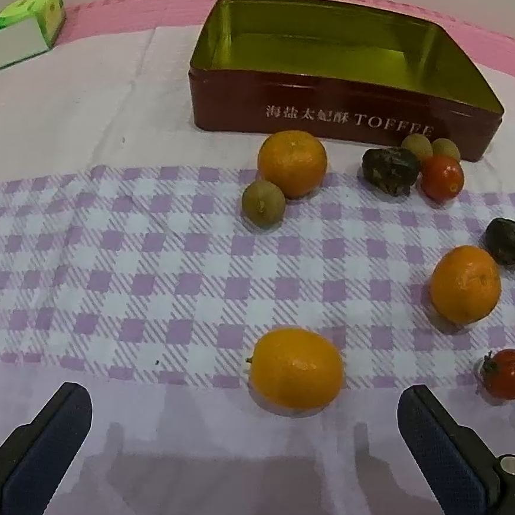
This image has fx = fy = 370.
What's the depth to the small oval orange fruit at x=295, y=366? Roughly is fine. -> 141 mm.
How much jaw opening does the small oval orange fruit at x=295, y=366 require? Roughly is fine. -> 39 mm.
